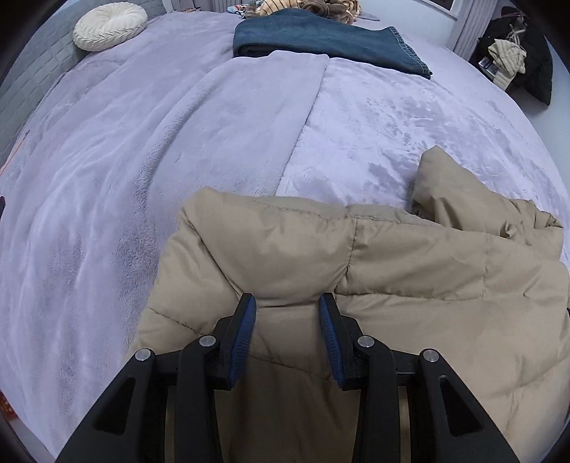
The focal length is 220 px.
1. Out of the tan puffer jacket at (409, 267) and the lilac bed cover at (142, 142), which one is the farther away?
Looks like the lilac bed cover.
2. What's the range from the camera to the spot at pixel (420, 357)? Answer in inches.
Estimated at 2.4in.
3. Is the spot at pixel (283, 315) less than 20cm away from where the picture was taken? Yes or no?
Yes.
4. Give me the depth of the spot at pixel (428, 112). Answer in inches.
9.7in.
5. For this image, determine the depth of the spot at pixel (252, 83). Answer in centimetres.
It's roughly 23.2cm from the lens.
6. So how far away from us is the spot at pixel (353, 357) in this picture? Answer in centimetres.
Estimated at 6.9cm.
